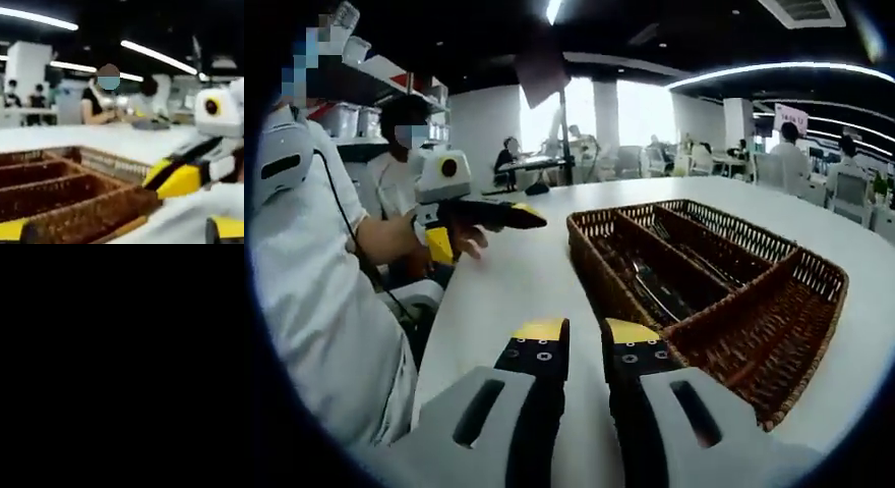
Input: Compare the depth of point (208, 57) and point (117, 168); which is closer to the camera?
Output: Point (117, 168)
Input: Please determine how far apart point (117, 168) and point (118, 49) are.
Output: 175.9 in
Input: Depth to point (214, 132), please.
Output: 10.6 in
